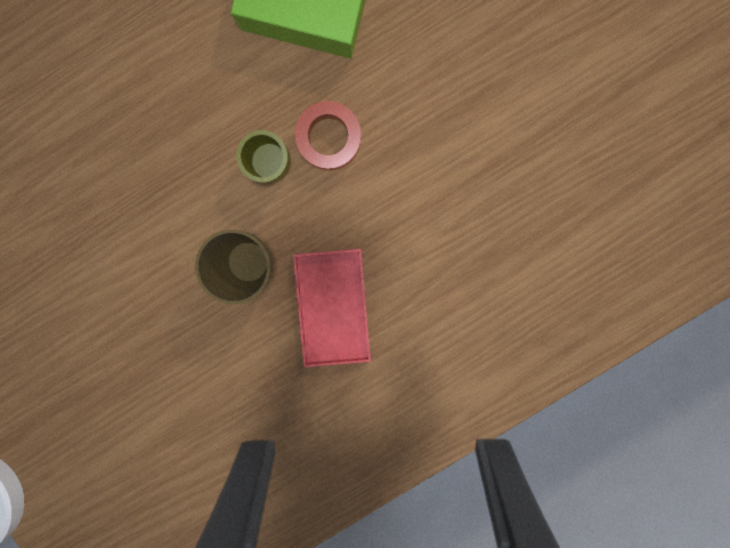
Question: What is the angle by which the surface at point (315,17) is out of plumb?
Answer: 90 deg

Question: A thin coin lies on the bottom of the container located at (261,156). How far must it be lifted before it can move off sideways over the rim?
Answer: 3.4 cm

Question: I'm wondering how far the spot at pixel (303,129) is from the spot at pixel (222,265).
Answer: 12.7 cm

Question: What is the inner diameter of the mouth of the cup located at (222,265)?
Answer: 5.0 cm

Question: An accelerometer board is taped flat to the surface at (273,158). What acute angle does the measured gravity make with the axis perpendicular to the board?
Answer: 0 deg

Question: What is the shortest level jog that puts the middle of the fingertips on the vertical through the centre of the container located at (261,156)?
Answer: 13.7 cm

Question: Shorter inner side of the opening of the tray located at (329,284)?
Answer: 5.2 cm

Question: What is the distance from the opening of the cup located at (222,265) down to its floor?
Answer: 5.4 cm

